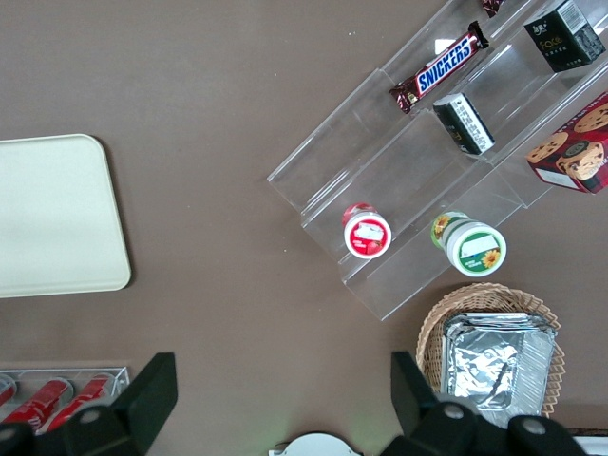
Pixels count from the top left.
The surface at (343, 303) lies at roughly 63.0 cm from the camera.
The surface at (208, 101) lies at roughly 54.9 cm from the camera.
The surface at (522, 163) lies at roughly 53.2 cm from the camera.
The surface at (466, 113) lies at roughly 41.4 cm from the camera.
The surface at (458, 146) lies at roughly 53.3 cm from the camera.
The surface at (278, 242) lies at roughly 60.5 cm from the camera.
